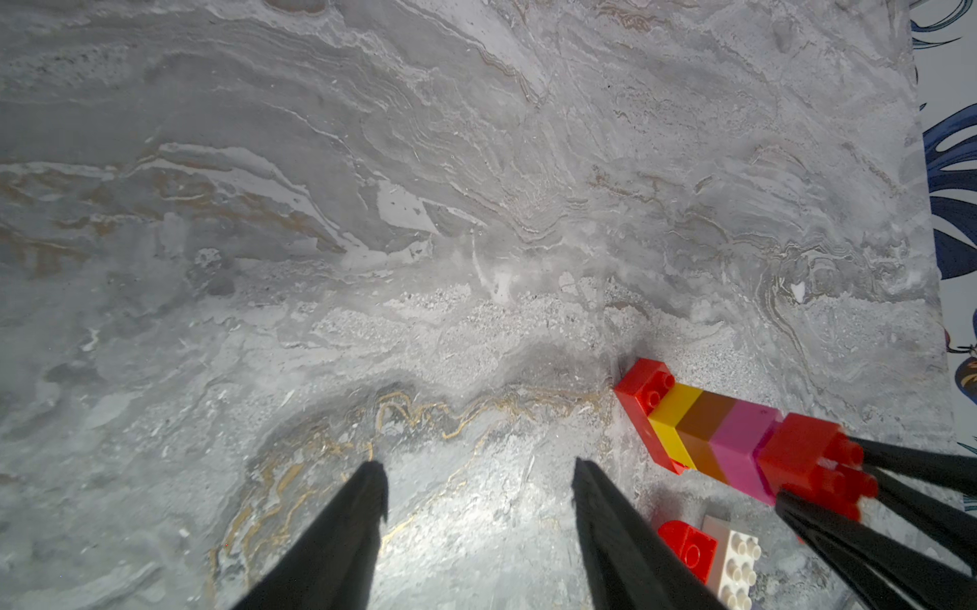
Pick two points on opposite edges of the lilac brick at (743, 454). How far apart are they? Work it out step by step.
Actual size ≈ 4.3 cm
Edges: (740, 490), (748, 402)
Size in pixels = √((748 - 740)² + (490 - 402)²) = 88 px
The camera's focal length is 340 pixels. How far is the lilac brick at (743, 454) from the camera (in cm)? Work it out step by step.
Distance = focal length · actual size / size in pixels = 340 · 4.3 / 88 = 16.6 cm
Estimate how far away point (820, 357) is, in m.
0.317
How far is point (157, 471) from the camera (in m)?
0.139
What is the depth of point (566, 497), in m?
0.210
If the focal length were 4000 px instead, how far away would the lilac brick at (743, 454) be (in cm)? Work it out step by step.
Distance = focal length · actual size / size in pixels = 4000 · 4.3 / 88 = 195.5 cm
